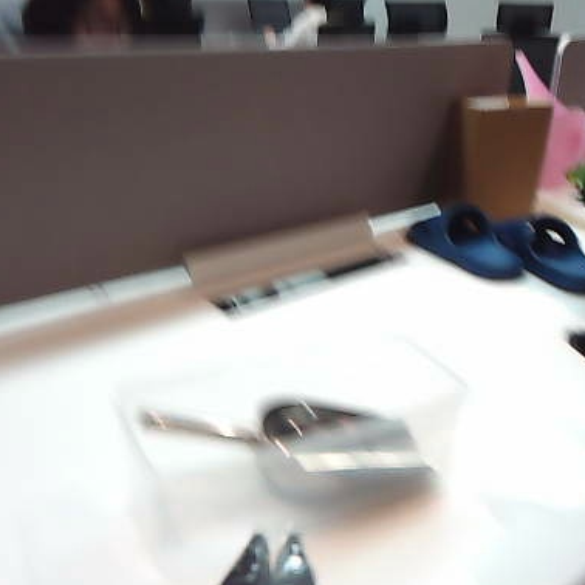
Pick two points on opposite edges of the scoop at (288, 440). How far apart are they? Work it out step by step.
Physical span ≈ 8.4 cm
Edge pixels: (288, 400), (288, 494)
Span in the image = 494 - 400 = 94 px
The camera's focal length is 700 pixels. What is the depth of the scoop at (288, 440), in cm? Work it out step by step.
Distance = focal length · physical span / span in the image = 700 · 8.4 / 94 = 62.6 cm
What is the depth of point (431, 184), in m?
1.312
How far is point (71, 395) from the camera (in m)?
0.728
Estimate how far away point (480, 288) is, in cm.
105.2
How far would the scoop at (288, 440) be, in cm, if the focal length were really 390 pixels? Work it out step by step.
Distance = focal length · physical span / span in the image = 390 · 8.4 / 94 = 34.9 cm
